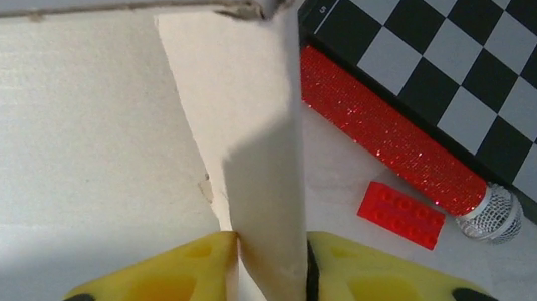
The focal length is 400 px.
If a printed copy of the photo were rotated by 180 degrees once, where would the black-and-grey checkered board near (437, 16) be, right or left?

left

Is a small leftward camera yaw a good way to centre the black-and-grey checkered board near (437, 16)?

no

